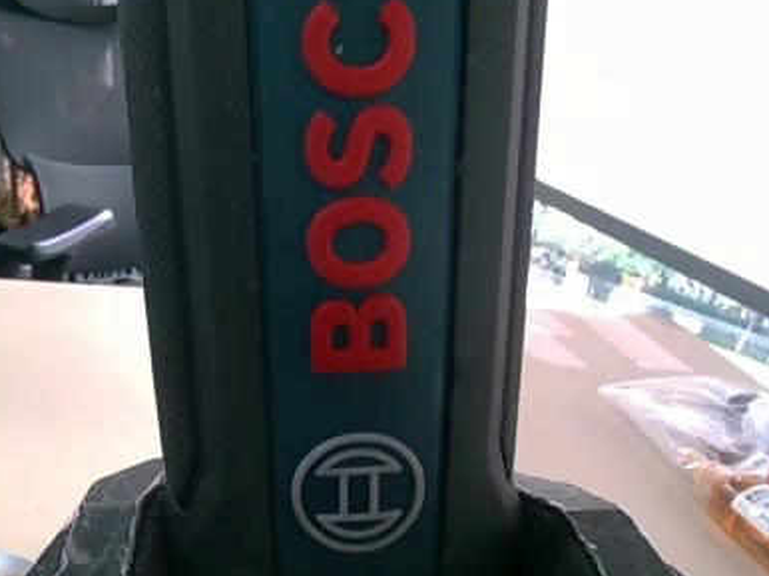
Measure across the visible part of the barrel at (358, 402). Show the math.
Actual size ≈ 3.2 cm
Opposite edges: (158, 402), (514, 402)
Size in pixels = 514 − 158 = 356 px
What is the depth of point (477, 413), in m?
0.067
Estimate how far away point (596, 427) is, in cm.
60.1
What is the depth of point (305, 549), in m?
0.069
